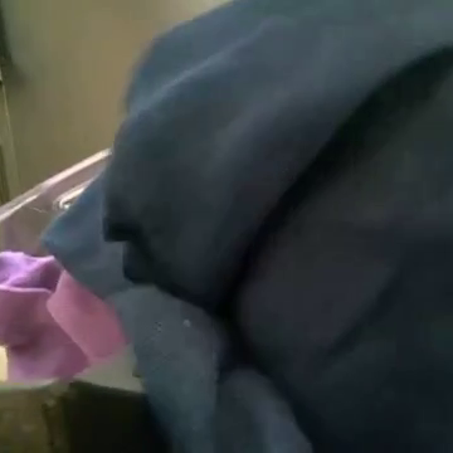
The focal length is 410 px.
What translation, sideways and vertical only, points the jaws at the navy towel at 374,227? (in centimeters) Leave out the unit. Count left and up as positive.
[-0.5, 3.2]
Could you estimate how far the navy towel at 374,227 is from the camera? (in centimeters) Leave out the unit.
6.7
